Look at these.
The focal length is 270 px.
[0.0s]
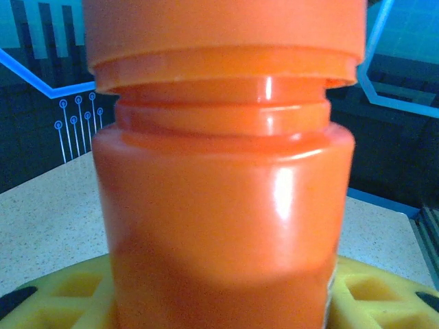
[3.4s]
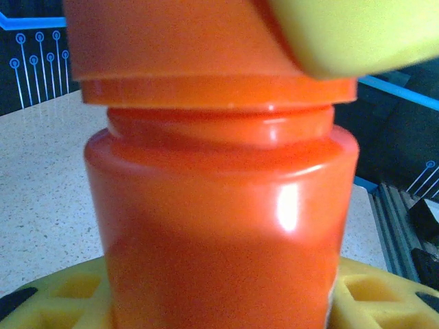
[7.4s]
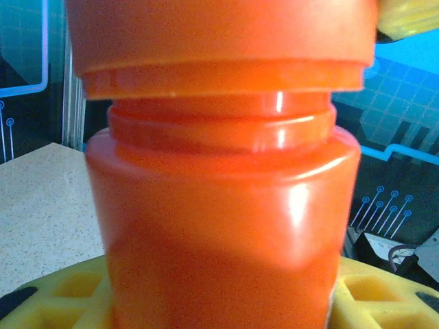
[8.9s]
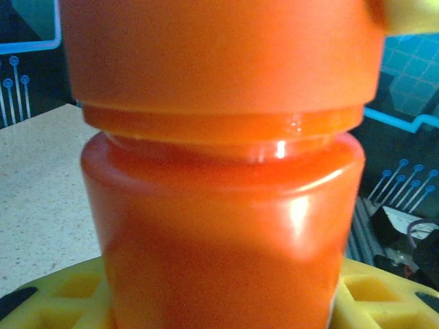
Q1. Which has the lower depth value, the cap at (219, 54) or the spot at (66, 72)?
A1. the cap at (219, 54)

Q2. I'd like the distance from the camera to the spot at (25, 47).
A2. about 50.5 cm

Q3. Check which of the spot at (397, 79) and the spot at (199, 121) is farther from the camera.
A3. the spot at (397, 79)

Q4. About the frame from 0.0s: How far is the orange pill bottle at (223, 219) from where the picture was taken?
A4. about 4.7 cm

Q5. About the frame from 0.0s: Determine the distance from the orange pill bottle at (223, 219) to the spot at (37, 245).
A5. about 42.9 cm

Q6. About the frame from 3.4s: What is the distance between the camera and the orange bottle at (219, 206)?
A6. about 4.4 cm

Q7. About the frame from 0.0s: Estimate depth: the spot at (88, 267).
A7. about 7.1 cm

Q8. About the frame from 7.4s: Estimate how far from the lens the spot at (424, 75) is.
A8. about 55.7 cm

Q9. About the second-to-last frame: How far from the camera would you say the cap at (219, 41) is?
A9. about 3.9 cm

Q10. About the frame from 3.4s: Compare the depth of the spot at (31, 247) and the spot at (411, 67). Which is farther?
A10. the spot at (411, 67)

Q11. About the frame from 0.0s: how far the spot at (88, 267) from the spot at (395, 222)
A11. about 61.4 cm

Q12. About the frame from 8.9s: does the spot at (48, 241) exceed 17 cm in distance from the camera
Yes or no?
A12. yes

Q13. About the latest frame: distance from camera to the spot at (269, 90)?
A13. about 3.9 cm

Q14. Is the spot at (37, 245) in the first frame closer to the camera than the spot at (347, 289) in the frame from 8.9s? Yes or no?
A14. no

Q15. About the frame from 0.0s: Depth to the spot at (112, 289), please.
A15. about 6.3 cm

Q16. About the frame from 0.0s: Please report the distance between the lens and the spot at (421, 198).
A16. about 60.0 cm

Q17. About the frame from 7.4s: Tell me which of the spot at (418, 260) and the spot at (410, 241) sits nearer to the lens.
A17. the spot at (418, 260)

